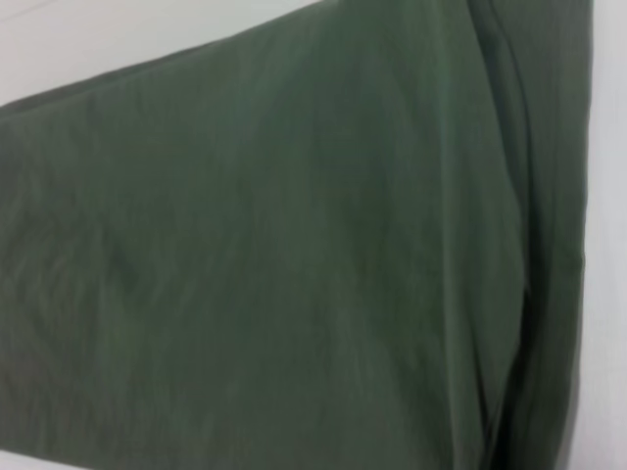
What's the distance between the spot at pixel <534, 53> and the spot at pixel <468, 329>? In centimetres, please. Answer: 11.1 centimetres
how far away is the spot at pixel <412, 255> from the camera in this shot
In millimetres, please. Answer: 238 millimetres
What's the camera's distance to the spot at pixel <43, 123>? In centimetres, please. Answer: 40.9 centimetres
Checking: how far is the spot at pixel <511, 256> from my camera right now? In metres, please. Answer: 0.218 metres
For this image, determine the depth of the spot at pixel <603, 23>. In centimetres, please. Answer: 22.4 centimetres
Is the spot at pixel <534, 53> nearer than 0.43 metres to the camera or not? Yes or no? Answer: Yes
